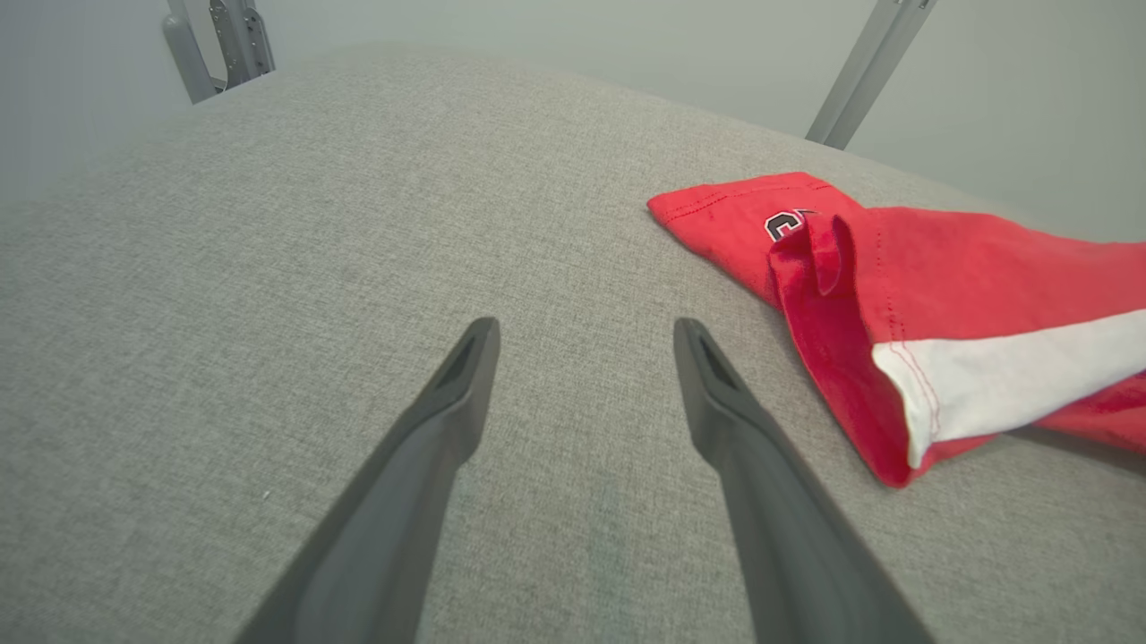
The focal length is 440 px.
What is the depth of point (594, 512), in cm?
14.0
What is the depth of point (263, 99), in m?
0.284
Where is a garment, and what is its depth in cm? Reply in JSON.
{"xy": [964, 316], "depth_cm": 16.8}
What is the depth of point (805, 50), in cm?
60.2
